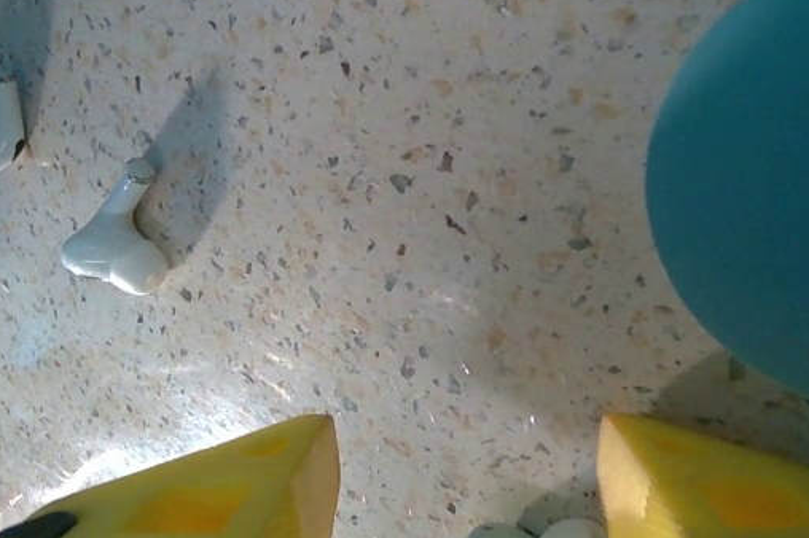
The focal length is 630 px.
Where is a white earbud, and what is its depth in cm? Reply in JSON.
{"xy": [110, 252], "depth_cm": 13.7}
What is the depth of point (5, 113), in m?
0.158
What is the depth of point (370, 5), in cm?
9.9
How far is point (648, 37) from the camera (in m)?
0.078
